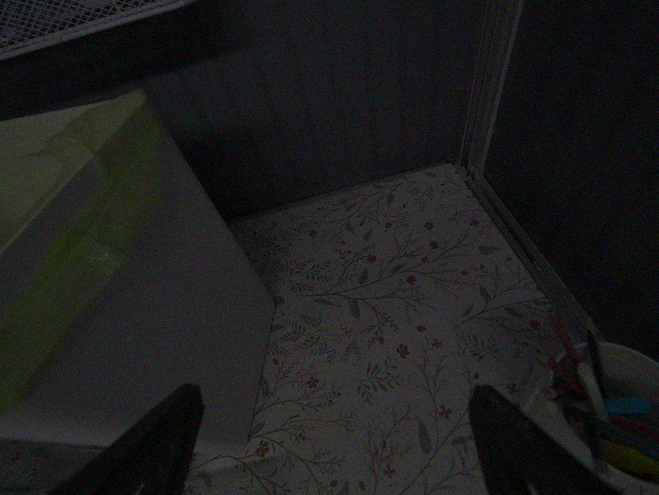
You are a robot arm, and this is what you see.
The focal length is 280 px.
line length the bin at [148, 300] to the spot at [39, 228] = 8.0 centimeters
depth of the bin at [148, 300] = 21.2 centimeters
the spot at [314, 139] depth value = 52.1 centimeters
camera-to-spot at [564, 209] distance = 38.1 centimeters
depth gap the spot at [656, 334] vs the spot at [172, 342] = 6.2 centimeters
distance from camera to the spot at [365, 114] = 49.7 centimeters
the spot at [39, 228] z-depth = 15.0 centimeters
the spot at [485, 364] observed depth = 34.4 centimeters
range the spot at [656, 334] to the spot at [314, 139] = 52.8 centimeters
